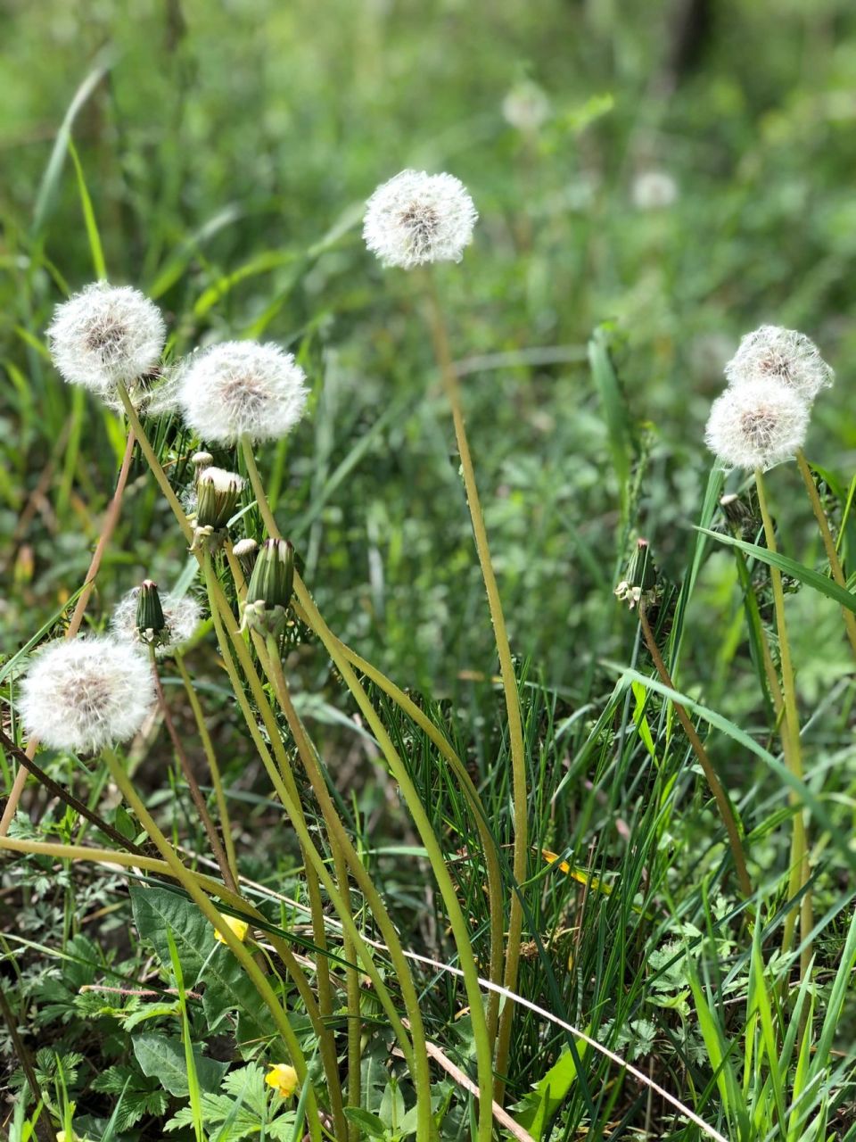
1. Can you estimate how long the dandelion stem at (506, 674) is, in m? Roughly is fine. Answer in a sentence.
My estimate is 0.27 meters.
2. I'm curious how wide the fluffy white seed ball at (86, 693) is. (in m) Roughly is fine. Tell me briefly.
0.04 meters or so.
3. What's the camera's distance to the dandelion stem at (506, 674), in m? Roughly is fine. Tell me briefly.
Looks like 0.55 meters.
